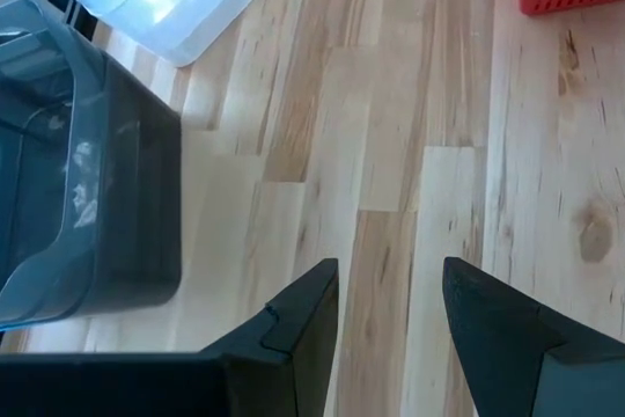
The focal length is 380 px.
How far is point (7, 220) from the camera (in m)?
0.303
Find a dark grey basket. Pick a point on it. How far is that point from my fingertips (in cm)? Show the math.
Where the fingertips would meet: pixel (396, 277), depth: about 11.0 cm
Dark grey basket: pixel (70, 198), depth: about 21.7 cm
Ahead = object depth - fingertip depth = 21.7 - 11.0 = 10.7 cm
Right of the fingertips: about -18.1 cm
Down from the fingertips: about -2.7 cm
Straight-line distance = sqrt(ahead^2 + right^2 + down^2) = sqrt(10.7^2 + (-18.1)^2 + (-2.7)^2) = 21.2 cm
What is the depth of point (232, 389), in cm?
3.6
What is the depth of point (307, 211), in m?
0.287
